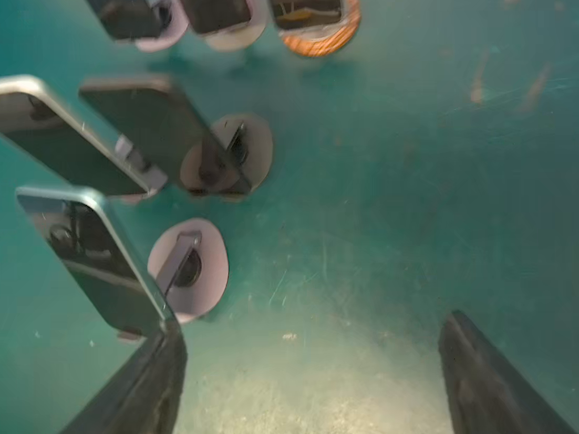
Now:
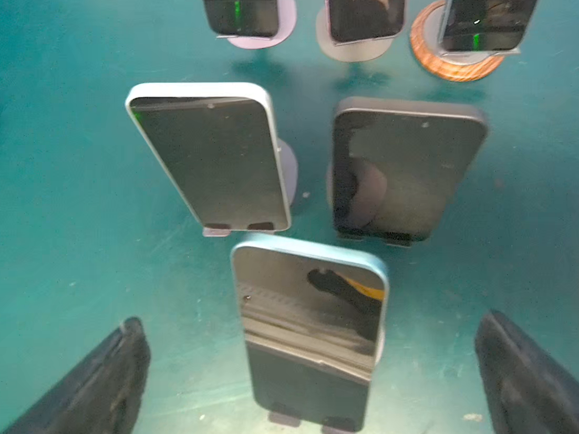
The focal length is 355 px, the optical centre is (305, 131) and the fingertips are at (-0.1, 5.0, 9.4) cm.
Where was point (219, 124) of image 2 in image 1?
[21, 110]
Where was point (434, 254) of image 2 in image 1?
[275, 206]
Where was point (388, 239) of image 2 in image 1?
[225, 195]
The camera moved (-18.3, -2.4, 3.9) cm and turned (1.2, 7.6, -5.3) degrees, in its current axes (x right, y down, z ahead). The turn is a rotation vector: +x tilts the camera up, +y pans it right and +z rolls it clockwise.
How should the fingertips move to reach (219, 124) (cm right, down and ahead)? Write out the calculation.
In image 1: (21, 110)
Lens distortion: small
With the camera's turn undone = (21, 110) rotated by (-1.2, -7.6, 5.3) degrees = (-62, 83)
Shift in x = -62 - 219 = -281 px
Pixels from centre = -62 - 305 = -367 px
Depth = (focal length × move right - pixels from centre × move ahead) / shift = (355 × (-18.3) - (-367) × 3.9) / (-281) = (-6496.5 - (-1431.3)) / (-281) = -5065.2 / (-281) = 18.0 cm
Right of the camera = (x - centre x) × depth / focal length = (219 - 305) × 18.0 / 355 = -4.4 cm
Down from the camera = (y - centre y) × depth / focal length = (124 - 131) × 18.0 / 355 = -0.4 cm
From the fingertips = (right, down, depth) - fingertips = (-4.4, -0.4, 18.0) - (-0.1, 5.0, 9.4) = (-4.3, -5.4, 8.6) cm
Between the fingers? no
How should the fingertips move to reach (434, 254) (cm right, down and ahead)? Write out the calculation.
In image 1: (275, 206)
Lens distortion: small
With the camera's turn undone = (275, 206) rotated by (-1.2, -7.6, 5.3) degrees = (219, 210)
Shift in x = 219 - 434 = -215 px
Pixels from centre = 219 - 305 = -86 px
Depth = (focal length × move right - pixels from centre × move ahead) / shift = (355 × (-18.3) - (-86) × 3.9) / (-215) = (-6496.5 - (-335.4)) / (-215) = -6161.1 / (-215) = 28.7 cm
Right of the camera ≈ 10.4 cm
Down from the camera ≈ 9.3 cm
From the fingertips = (right, down, depth) - fingertips = (10.4, 9.3, 28.7) - (-0.1, 5.0, 9.4) = (10.5, 4.3, 19.3) cm
Between the fingers? no
